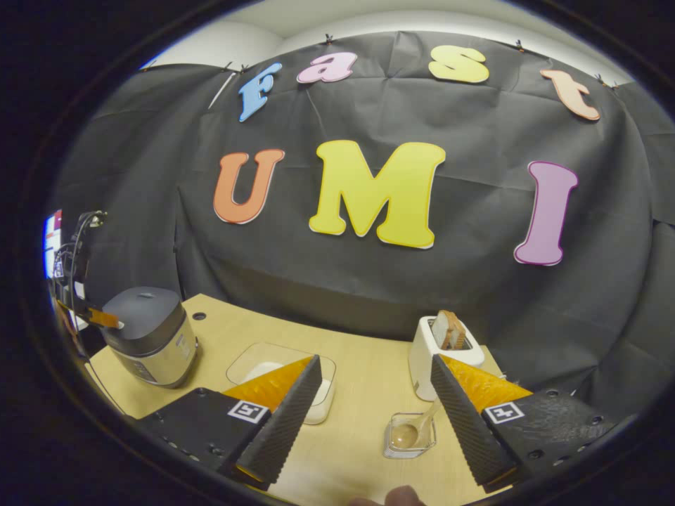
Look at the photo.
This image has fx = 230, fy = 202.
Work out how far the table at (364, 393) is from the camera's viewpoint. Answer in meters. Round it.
0.42 meters
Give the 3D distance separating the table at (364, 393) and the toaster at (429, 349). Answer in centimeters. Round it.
19 centimeters
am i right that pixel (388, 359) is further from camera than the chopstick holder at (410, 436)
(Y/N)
Y
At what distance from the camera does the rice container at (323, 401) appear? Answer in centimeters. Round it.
35 centimeters
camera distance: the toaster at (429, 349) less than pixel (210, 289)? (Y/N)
Y
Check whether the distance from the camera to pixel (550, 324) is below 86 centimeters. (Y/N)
Y
